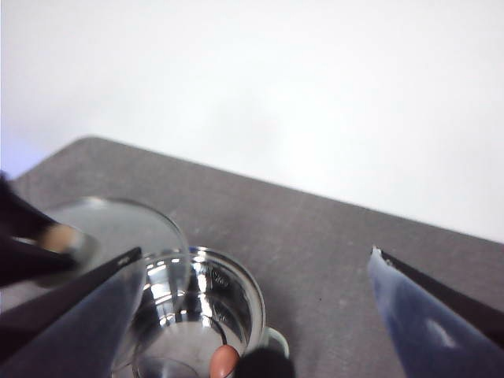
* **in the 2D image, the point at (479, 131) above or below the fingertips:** above
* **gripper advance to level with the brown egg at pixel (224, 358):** 0.236 m
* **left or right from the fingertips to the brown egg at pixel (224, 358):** left
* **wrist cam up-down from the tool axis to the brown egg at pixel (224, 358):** 0.303 m down
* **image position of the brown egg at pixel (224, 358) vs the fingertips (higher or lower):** lower
